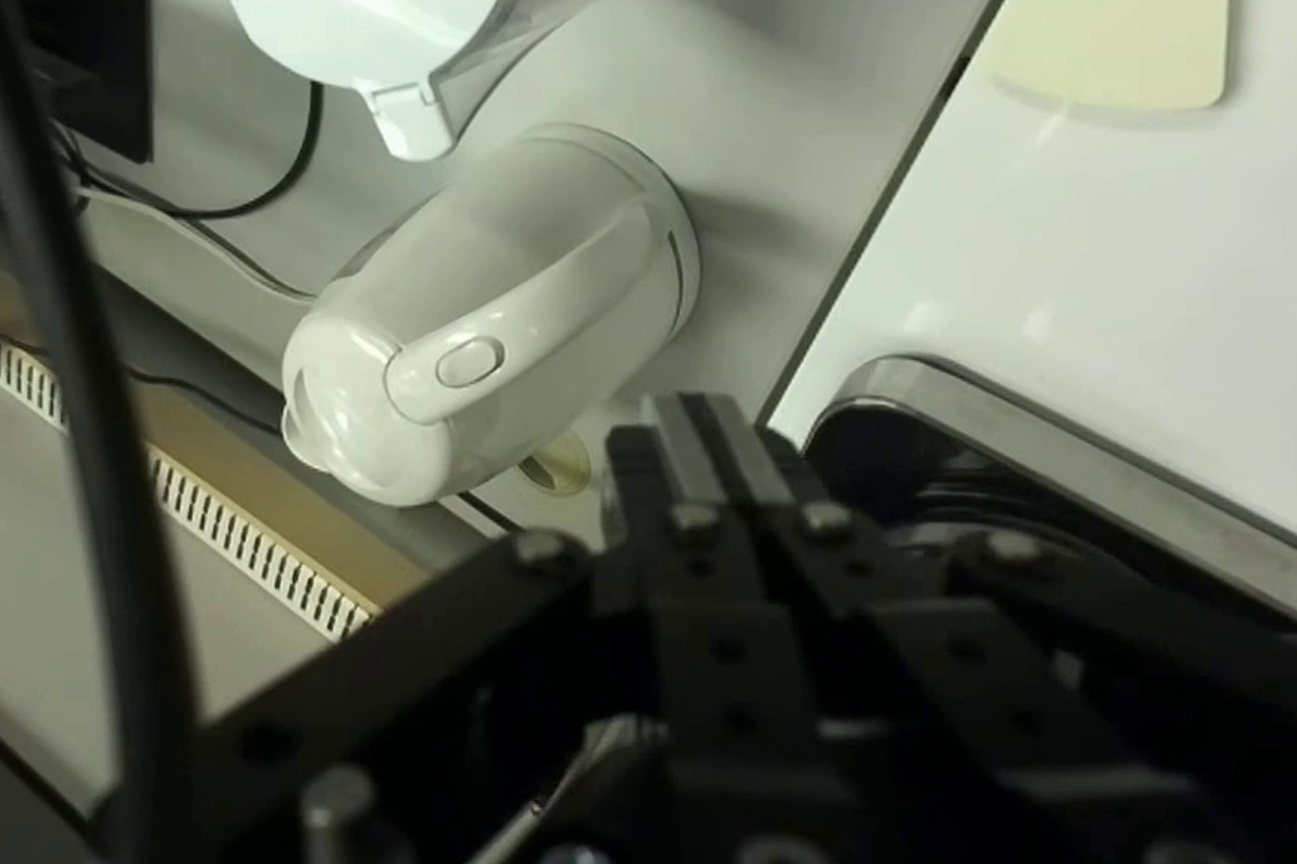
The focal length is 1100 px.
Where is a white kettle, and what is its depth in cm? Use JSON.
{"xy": [514, 347], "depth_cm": 48.1}
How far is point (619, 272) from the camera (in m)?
0.52
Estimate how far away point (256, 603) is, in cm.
79.1
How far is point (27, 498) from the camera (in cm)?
83.7
